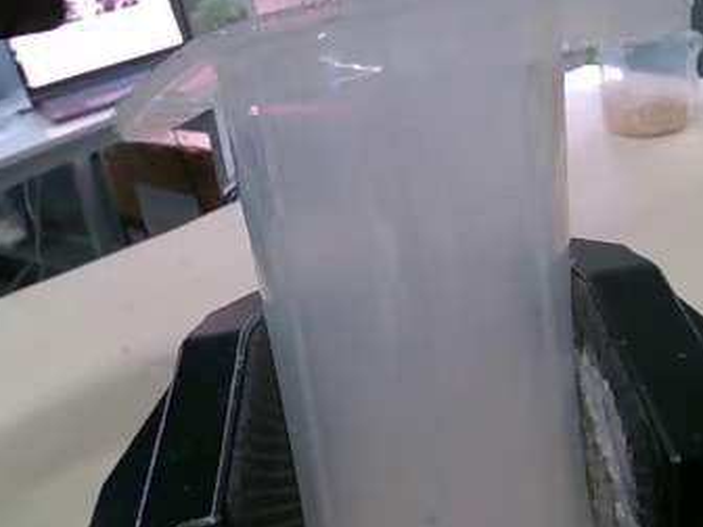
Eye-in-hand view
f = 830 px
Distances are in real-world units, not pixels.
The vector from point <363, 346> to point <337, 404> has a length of 0.007 metres.
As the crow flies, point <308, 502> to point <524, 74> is 0.047 metres.
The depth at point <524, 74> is 0.074 metres.
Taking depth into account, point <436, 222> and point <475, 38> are 0.016 metres apart.
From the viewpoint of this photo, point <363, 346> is 0.077 metres away.
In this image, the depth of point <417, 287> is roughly 0.075 metres.
